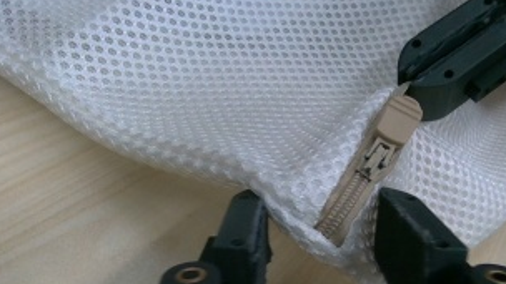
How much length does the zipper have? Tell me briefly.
around 45 mm
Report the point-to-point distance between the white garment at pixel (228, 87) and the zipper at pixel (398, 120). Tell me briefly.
Roughly 91 mm.
